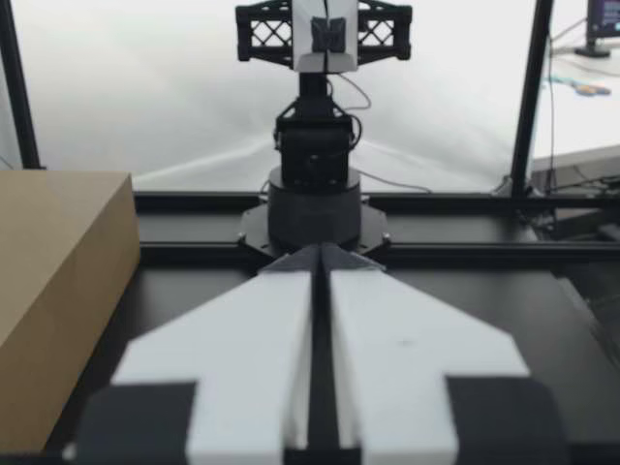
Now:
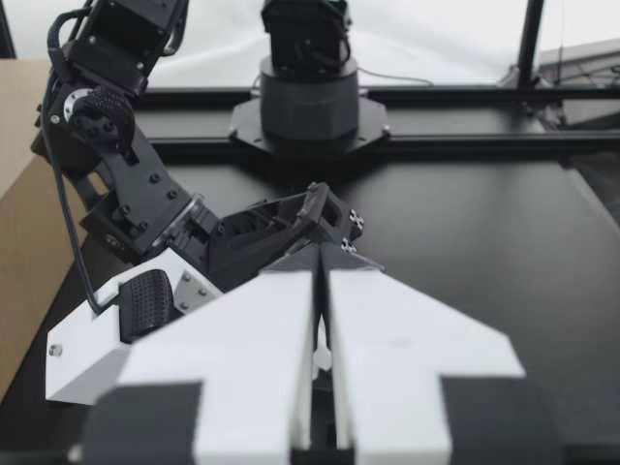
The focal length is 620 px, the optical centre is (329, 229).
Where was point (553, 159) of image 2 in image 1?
[546, 268]
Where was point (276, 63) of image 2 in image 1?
[286, 178]
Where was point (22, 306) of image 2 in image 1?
[36, 416]
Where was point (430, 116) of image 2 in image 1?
[429, 223]
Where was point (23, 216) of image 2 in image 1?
[43, 327]
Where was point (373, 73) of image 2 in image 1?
[374, 178]
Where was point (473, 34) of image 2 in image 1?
[468, 145]
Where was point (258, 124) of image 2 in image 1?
[265, 231]
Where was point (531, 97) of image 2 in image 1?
[524, 205]
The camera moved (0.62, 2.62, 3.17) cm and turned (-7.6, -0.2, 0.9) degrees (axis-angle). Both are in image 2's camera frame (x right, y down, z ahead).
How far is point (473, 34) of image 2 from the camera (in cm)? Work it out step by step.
In image 1: (468, 145)
Lens distortion: small
Without the rotation = (468, 145) rotated by (7.6, 0.2, -0.9) degrees = (472, 57)
Disparity in y = 57 - 34 = 23 px
Pixels from centre = 57 - 229 = -172 px
Depth = (focal length · move down - pixels from centre · move ahead) / disparity = (620 · 2.62 - (-172) · 3.17) / 23 = (1624.4 - (-545.24)) / 23 = 2169.64 / 23 = 94.3 cm
